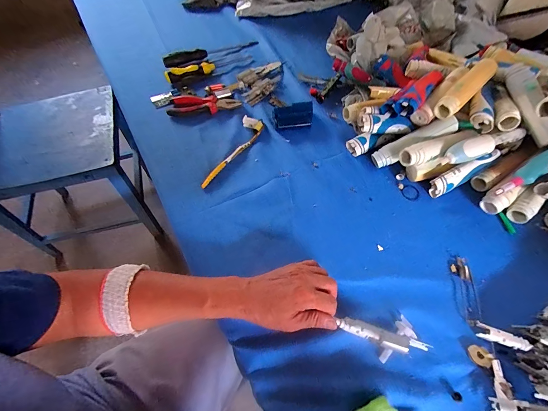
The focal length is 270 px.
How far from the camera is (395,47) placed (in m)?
0.61

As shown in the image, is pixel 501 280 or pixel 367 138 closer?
pixel 501 280

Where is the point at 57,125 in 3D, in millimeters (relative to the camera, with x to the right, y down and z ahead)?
(-716, -262, 917)

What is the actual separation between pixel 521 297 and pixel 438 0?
72.2 cm

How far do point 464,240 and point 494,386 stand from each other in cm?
19.4

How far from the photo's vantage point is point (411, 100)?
44.6 cm

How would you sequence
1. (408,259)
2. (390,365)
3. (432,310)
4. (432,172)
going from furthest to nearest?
(432,172) → (408,259) → (432,310) → (390,365)

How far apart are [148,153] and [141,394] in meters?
0.40

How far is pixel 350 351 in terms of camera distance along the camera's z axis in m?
0.34

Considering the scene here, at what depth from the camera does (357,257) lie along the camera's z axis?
0.41 metres

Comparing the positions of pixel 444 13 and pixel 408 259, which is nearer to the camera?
pixel 408 259

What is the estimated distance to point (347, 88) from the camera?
0.63 metres

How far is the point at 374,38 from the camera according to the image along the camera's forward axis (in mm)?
580

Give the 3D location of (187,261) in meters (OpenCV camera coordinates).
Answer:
(-0.133, 0.087, 0.423)

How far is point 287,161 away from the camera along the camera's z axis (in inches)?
20.13

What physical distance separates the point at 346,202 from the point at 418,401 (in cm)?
28.1

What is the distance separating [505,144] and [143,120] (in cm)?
68.9

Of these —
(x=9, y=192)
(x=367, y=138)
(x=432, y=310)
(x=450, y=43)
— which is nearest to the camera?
(x=432, y=310)

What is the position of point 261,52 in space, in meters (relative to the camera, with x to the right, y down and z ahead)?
(-0.032, -0.406, 0.738)

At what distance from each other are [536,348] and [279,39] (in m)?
0.83

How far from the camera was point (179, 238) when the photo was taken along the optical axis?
0.44m

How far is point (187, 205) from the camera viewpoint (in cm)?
47.3

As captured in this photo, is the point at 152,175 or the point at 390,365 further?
the point at 152,175
